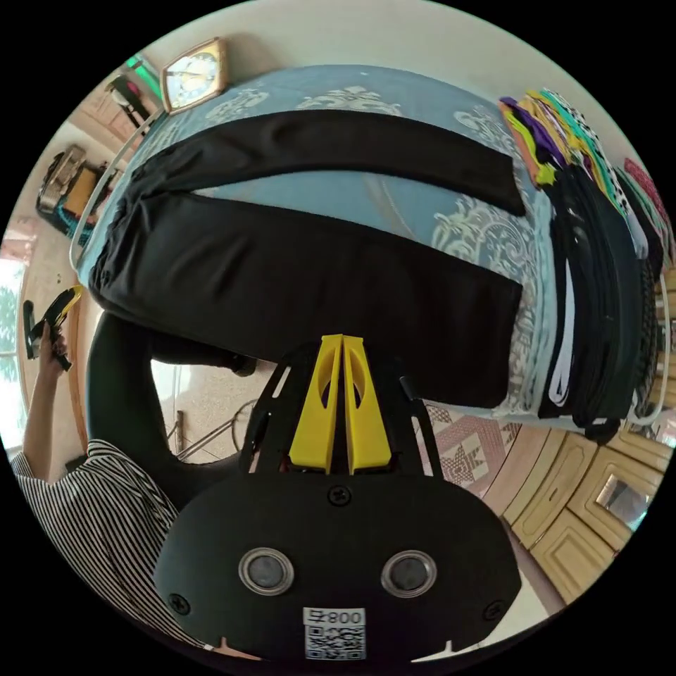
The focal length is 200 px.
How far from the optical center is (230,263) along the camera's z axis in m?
0.259

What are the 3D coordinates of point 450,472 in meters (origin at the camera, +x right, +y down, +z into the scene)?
(0.561, 0.658, 0.796)

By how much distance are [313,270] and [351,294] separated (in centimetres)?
6.2

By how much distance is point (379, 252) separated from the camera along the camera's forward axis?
244mm

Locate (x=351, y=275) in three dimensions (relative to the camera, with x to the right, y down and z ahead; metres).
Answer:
(0.014, -0.088, 0.247)

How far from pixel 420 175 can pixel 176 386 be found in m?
1.405

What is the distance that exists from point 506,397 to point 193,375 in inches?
49.70

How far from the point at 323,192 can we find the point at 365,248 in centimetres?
12.7

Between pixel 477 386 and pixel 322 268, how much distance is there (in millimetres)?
268

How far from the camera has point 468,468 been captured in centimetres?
78.2

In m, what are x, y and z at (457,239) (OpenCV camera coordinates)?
(0.175, -0.157, 0.243)

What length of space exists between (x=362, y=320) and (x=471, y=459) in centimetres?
104.5

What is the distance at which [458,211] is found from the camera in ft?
0.793

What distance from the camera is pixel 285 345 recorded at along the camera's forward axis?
0.252m

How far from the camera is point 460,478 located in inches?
30.95

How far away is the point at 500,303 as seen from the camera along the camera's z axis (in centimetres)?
22.3

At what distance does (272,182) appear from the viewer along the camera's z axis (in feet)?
0.863

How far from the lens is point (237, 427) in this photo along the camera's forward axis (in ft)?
2.850
